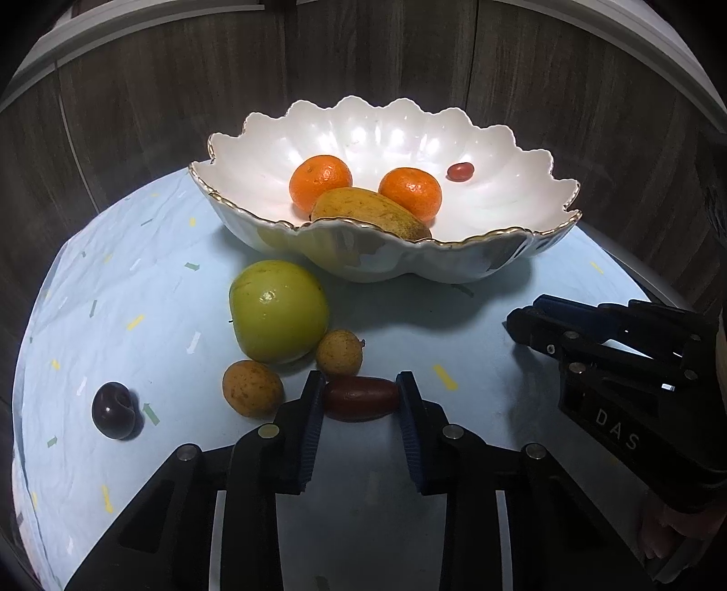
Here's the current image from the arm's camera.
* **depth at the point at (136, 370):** 4.8 inches.
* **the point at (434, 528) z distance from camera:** 3.4 inches.
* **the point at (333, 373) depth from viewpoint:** 4.8 inches.
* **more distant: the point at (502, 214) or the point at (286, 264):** The point at (502, 214).
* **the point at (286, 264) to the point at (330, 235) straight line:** 1.3 inches.
